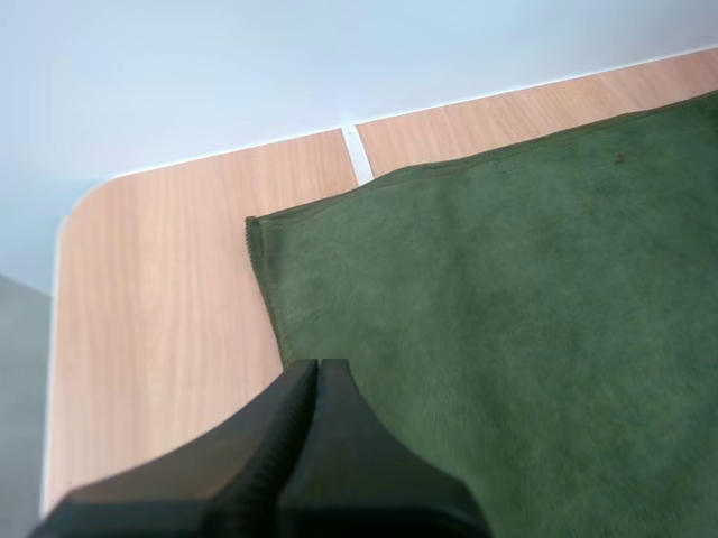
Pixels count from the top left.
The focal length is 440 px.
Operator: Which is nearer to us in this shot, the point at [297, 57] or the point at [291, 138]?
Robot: point at [297, 57]
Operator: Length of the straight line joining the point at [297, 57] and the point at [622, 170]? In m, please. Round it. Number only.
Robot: 0.23
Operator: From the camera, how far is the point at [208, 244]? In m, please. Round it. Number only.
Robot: 0.30
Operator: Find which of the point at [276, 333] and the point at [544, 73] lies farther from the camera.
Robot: point at [544, 73]
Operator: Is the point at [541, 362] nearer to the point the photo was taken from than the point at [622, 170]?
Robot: yes
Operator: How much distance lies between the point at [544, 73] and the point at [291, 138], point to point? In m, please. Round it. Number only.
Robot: 0.20
